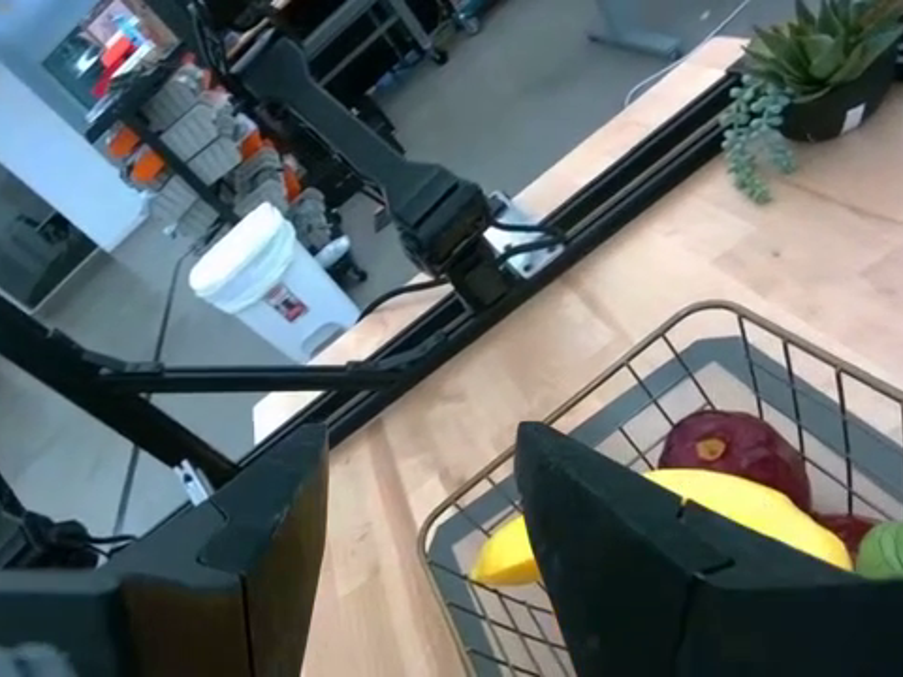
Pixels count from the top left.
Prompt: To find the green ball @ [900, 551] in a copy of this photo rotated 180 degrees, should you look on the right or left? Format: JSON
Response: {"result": "left"}

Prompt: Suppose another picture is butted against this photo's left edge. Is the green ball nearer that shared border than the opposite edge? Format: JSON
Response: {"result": "no"}

